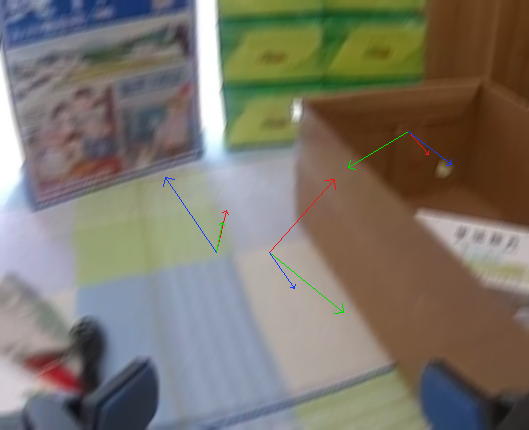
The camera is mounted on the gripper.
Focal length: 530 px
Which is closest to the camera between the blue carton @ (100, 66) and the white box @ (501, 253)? For the blue carton @ (100, 66) versus the white box @ (501, 253), closer to the camera is the white box.
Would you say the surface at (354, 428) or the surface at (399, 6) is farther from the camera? Of the two, the surface at (354, 428) and the surface at (399, 6), the farther is the surface at (399, 6).
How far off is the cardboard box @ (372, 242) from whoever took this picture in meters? Seen from the camera, the cardboard box @ (372, 242) lies at a depth of 0.364 m.
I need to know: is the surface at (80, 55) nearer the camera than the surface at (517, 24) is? Yes
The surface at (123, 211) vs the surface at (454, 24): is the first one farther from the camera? No
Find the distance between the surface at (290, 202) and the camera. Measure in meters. The z-distance from the camera to the surface at (290, 202) is 0.560 m.
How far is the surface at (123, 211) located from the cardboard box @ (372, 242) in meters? The segment joining the surface at (123, 211) and the cardboard box @ (372, 242) has a length of 0.296 m.
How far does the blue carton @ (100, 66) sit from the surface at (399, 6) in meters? As the crow flies, the surface at (399, 6) to the blue carton @ (100, 66) is 0.358 m.
